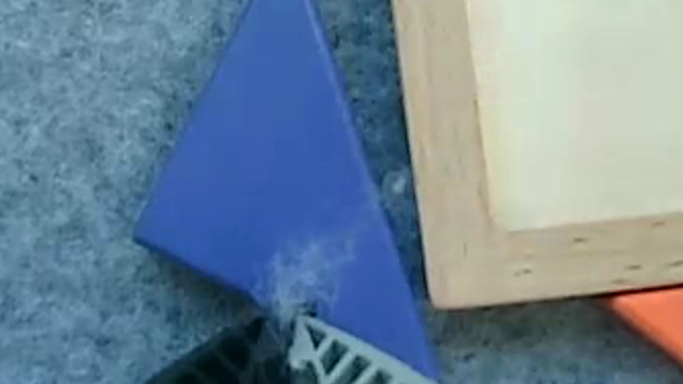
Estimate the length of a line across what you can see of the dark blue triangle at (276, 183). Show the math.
True size ≈ 3.2 cm
Opposite edges: (136, 230), (365, 155)
Apparent size = sqrt((365 - 136)^2 + (230 - 155)^2) = 241 px
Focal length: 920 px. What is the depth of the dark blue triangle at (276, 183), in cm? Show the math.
Distance from the camera = focal length * true size / apparent size = 920 * 3.2 / 241 = 12.2 cm
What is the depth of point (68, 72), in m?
0.133
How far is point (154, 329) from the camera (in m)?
0.130
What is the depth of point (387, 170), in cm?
12.9
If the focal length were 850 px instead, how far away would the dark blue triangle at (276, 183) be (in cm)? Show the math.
Distance from the camera = focal length * true size / apparent size = 850 * 3.2 / 241 = 11.3 cm
